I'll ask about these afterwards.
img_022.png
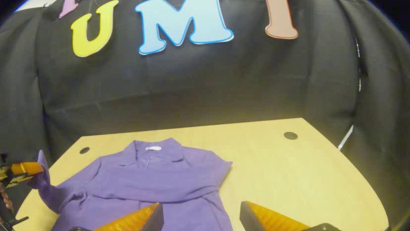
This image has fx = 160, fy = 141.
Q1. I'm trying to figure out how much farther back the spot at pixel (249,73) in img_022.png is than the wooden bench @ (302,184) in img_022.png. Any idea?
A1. 25.9 cm

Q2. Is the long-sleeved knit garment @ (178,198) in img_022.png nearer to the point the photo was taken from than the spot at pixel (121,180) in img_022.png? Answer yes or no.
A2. yes

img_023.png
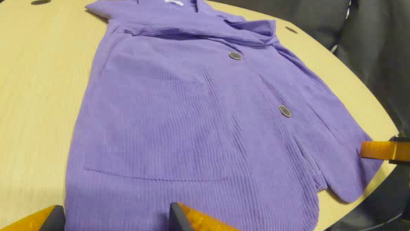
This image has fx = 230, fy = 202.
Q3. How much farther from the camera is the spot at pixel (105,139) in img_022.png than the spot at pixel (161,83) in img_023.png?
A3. 34.4 cm

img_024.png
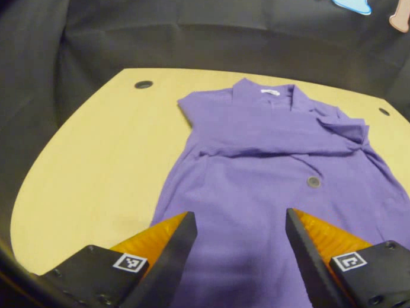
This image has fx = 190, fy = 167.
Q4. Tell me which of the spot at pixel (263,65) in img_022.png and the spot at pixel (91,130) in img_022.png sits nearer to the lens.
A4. the spot at pixel (263,65) in img_022.png

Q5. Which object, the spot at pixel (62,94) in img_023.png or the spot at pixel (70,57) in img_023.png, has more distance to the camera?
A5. the spot at pixel (70,57) in img_023.png

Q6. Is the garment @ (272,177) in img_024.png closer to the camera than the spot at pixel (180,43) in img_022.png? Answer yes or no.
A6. yes

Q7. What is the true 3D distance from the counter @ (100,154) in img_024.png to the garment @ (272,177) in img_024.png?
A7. 31.6 cm

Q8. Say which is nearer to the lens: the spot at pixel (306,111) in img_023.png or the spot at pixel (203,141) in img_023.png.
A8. the spot at pixel (203,141) in img_023.png

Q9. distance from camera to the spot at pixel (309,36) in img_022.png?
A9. 47.1 cm

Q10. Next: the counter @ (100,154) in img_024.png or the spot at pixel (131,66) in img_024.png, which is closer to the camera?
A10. the counter @ (100,154) in img_024.png

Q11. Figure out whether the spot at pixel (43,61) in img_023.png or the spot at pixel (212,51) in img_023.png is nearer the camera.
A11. the spot at pixel (43,61) in img_023.png

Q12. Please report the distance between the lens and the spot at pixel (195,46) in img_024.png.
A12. 59.3 cm

